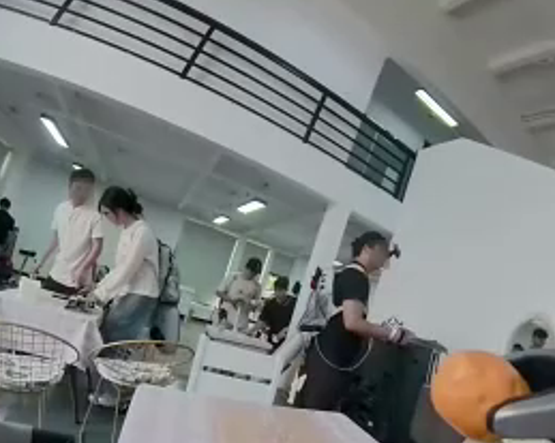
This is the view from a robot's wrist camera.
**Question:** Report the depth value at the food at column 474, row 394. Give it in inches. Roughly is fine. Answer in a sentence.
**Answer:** The range from the camera to the food at column 474, row 394 is 7 inches.

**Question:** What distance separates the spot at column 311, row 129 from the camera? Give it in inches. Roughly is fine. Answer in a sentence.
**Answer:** The range from the camera to the spot at column 311, row 129 is 158 inches.

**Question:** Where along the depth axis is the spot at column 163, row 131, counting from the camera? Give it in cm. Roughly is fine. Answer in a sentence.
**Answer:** From where the picture was taken, the spot at column 163, row 131 is about 396 centimeters away.

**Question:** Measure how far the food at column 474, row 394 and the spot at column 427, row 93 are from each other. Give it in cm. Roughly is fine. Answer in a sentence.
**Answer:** The distance of the food at column 474, row 394 from the spot at column 427, row 93 is about 620 centimeters.

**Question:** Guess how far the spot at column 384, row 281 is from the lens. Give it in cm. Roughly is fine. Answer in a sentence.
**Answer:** The depth of the spot at column 384, row 281 is 390 centimeters.

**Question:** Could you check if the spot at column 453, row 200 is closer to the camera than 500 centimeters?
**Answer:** yes

